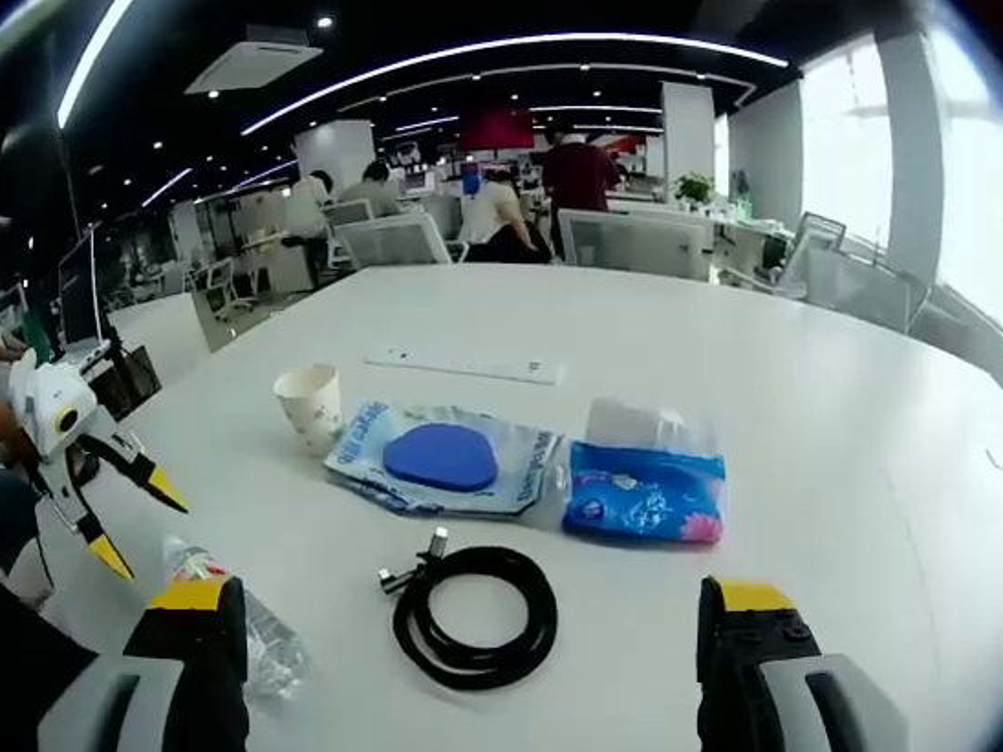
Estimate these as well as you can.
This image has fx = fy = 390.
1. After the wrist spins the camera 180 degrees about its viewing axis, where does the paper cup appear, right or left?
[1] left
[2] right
2
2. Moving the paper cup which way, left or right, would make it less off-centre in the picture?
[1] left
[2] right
2
